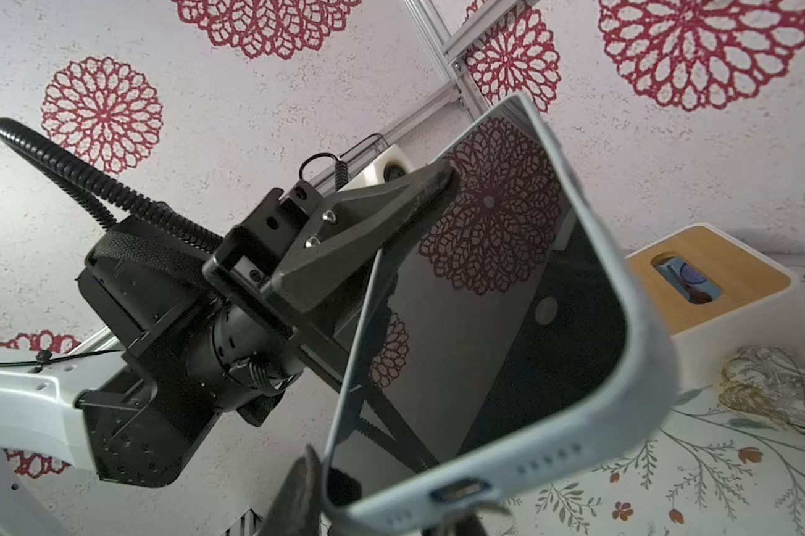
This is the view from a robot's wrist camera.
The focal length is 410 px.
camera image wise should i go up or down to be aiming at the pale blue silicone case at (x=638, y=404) Up.
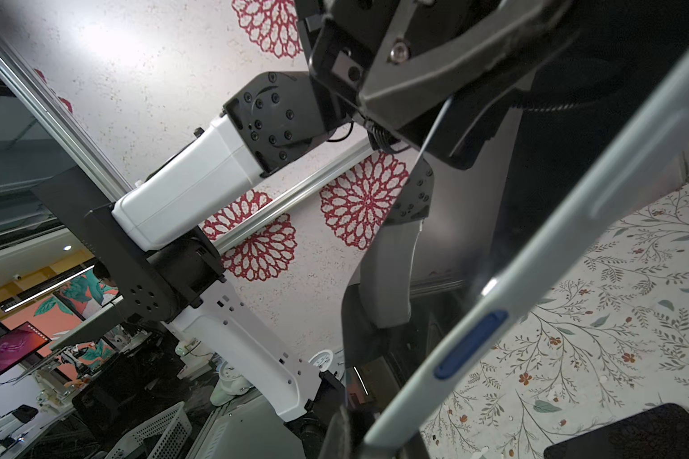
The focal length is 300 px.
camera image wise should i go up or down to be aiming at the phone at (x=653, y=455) Down.
